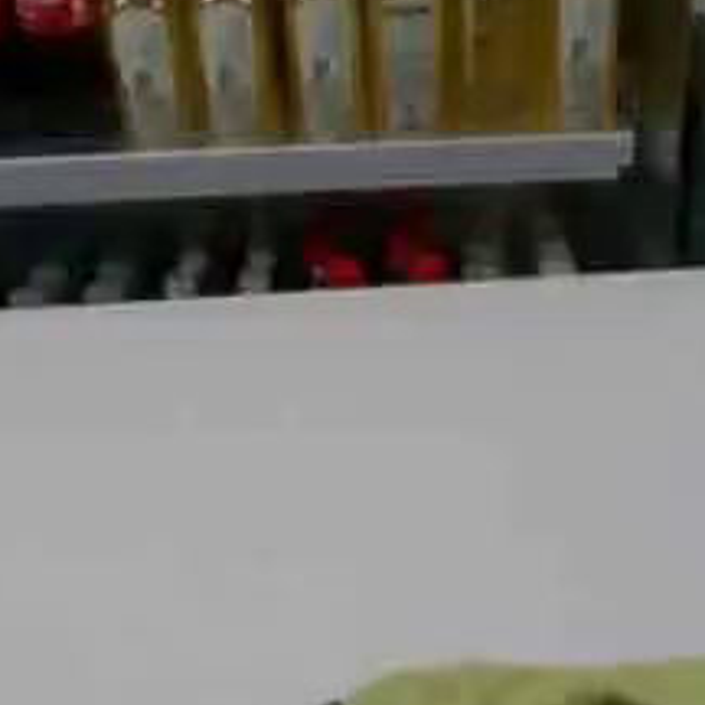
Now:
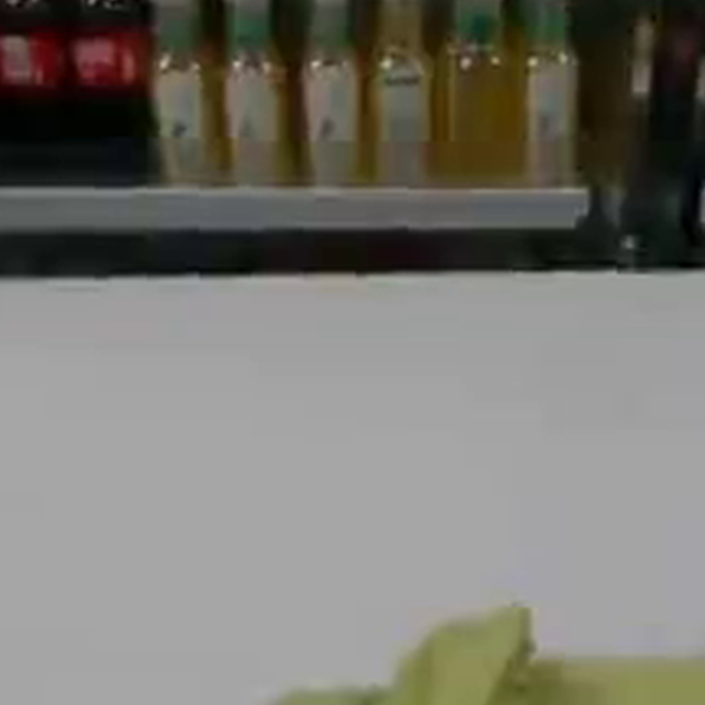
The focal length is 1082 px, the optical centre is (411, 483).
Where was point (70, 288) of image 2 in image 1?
out of view
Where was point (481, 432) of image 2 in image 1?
[595, 594]
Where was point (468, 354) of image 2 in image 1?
[549, 431]
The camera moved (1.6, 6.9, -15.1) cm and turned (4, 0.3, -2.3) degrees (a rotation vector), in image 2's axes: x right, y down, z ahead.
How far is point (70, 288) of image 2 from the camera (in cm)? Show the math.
Match in image 1: out of view, so can't triangulate
Depth ≈ 57.0 cm
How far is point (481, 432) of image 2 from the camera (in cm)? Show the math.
Match in image 1: (595, 594)
Lens distortion: small
With the camera's turn undone = (595, 594) rotated by (-4, -0.3, 2.3) degrees = (585, 678)
Shift in y = 678 − 432 = 246 px
Pixels from centre = 678 − 483 = 195 px
Depth = (focal length × move down − pixels from centre × move ahead) ÷ shift = (1082 × 6.9 − 195 × (-15.1)) ÷ 246 = (7465.8 − (-2944.5)) ÷ 246 = 10410.3 ÷ 246 = 42.3 cm
